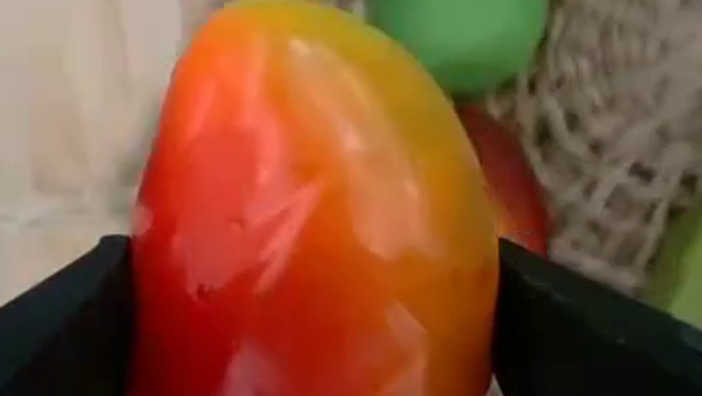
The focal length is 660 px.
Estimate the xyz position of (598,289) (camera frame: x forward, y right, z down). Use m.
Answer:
(0.092, 0.031, 0.012)

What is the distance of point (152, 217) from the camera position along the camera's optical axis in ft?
0.300

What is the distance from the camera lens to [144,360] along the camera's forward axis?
9.2cm

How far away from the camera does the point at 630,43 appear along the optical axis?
32.1 centimetres

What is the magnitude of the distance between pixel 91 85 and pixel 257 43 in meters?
0.366

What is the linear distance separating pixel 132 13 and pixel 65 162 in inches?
4.30

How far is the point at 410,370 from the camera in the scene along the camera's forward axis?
90 mm

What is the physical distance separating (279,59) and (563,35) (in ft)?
0.892

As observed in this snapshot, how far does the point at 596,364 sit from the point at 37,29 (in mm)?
445

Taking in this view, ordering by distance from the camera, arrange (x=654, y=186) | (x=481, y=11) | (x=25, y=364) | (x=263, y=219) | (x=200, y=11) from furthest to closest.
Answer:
(x=200, y=11)
(x=654, y=186)
(x=481, y=11)
(x=263, y=219)
(x=25, y=364)

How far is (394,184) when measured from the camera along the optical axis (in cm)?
8.7

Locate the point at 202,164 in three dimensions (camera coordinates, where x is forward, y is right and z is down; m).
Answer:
(0.087, -0.020, -0.004)

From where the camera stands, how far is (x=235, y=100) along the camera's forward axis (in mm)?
87

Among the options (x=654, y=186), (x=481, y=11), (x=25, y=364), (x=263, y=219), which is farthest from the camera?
(x=654, y=186)

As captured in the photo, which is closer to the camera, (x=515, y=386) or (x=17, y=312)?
(x=17, y=312)

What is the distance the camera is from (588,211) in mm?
329

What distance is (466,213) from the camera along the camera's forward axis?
0.310 feet

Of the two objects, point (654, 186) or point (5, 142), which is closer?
point (654, 186)

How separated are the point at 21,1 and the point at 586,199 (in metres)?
0.383

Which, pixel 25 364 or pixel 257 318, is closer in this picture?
pixel 25 364

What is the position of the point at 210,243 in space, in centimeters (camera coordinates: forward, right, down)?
(8.6, -1.9, 0.6)

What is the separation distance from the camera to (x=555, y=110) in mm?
331

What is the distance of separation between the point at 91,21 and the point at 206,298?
0.386 metres
